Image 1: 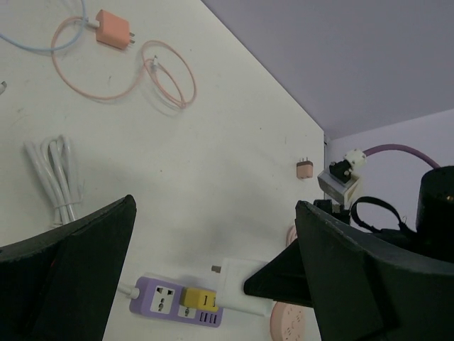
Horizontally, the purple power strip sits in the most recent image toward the left.
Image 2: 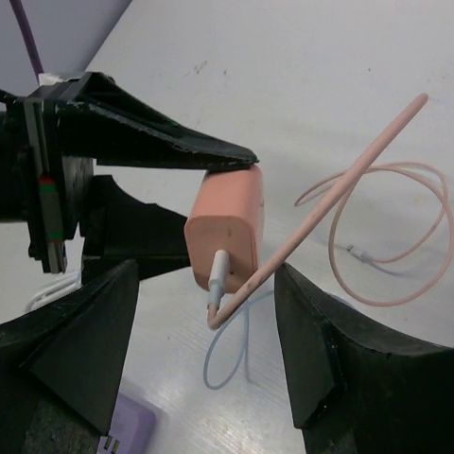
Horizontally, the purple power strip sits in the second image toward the left.
